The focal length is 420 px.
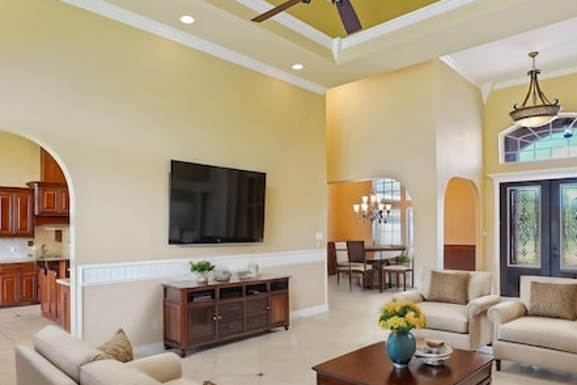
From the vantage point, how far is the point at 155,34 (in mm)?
4990

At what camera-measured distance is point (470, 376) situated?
2.94 m

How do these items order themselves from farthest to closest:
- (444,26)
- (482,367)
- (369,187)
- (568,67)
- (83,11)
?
(369,187) → (568,67) → (444,26) → (83,11) → (482,367)

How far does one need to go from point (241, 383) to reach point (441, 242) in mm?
4924

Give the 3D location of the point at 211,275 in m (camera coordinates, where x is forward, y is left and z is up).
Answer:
(5.17, 0.99, -1.05)

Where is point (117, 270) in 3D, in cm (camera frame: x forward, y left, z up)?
(446, 192, -87)

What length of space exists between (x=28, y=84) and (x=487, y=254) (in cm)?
871

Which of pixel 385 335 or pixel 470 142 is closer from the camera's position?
pixel 385 335

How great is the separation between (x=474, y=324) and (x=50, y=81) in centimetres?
518

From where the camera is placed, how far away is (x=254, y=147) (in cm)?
623

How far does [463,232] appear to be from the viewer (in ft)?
32.9

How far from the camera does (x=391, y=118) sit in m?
8.21

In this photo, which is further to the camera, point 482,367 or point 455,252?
point 455,252

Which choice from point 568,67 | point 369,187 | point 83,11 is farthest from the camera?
point 369,187

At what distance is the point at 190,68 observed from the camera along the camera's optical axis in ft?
17.7

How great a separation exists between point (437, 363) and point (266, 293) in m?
2.82

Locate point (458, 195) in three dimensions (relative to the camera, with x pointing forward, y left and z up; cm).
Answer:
(1029, -393, -11)

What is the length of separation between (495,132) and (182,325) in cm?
775

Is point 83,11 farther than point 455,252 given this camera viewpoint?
No

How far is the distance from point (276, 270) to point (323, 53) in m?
3.21

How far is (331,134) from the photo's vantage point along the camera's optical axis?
907 cm

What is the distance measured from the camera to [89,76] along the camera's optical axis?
4387mm

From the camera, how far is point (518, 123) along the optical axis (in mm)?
7094
